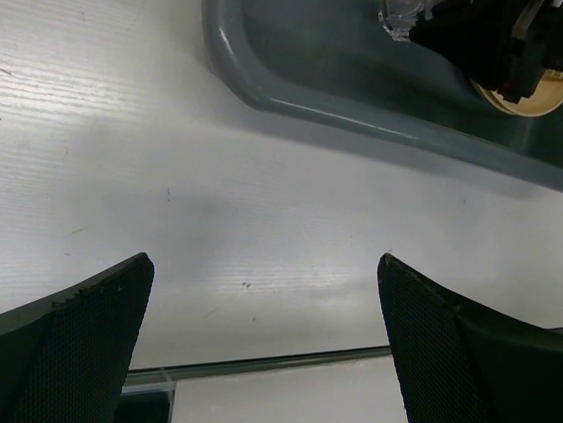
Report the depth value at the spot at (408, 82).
16.7 in.
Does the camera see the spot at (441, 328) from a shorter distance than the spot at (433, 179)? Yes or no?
Yes.
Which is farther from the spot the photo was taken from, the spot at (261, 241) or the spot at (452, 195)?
The spot at (452, 195).
